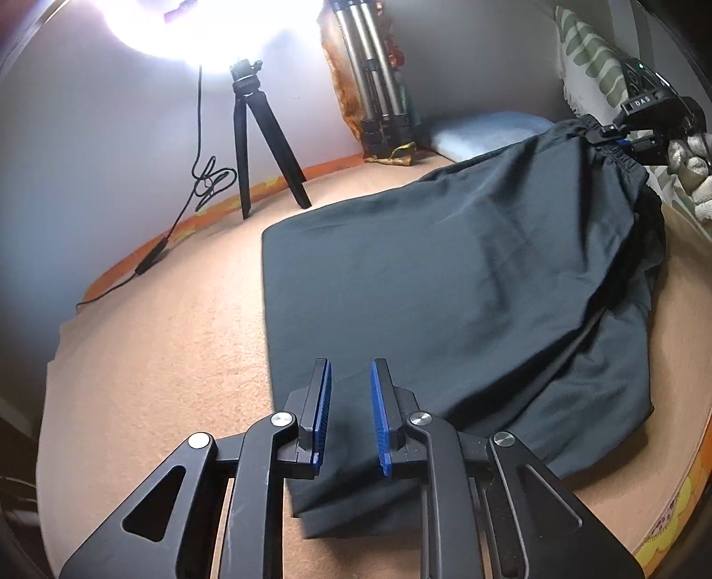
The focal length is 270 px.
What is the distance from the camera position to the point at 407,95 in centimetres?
37.1

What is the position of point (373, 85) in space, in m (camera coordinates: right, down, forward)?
(0.035, -0.332, 0.338)

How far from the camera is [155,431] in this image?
0.554 feet

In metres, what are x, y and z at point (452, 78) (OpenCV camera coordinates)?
(0.205, -0.439, 0.395)

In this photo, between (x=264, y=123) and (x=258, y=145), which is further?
(x=258, y=145)

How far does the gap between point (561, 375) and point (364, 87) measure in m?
0.451

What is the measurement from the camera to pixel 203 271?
1.014ft

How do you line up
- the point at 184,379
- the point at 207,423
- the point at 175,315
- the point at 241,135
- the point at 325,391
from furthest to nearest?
the point at 241,135 → the point at 175,315 → the point at 184,379 → the point at 207,423 → the point at 325,391

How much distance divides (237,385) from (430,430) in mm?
166

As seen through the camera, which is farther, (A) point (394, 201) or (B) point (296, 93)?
(B) point (296, 93)

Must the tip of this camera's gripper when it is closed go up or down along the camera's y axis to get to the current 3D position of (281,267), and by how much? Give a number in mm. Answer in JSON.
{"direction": "up", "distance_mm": 64}

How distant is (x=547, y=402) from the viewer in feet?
0.413

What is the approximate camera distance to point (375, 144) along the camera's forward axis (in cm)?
40.9

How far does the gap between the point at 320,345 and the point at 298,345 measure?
1.8 centimetres

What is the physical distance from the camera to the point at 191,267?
1.061 feet

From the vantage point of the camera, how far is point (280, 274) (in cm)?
26.3

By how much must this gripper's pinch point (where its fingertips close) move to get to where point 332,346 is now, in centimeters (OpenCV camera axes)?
(-1.4, 0.1, 6.4)

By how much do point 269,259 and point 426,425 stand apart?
0.251 metres

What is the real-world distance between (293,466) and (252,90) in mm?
393

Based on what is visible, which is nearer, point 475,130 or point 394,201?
point 394,201

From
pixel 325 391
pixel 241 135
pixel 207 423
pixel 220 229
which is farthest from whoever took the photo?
pixel 220 229

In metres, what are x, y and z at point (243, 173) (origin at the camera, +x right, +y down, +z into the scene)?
(-0.160, -0.181, 0.354)

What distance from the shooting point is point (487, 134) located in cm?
40.4

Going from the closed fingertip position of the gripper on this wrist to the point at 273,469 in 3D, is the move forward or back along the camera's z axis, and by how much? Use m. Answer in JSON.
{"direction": "back", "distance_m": 0.074}

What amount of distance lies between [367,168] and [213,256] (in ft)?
0.931

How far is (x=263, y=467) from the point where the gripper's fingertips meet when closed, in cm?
7.9

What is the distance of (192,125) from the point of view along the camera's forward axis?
0.320 meters
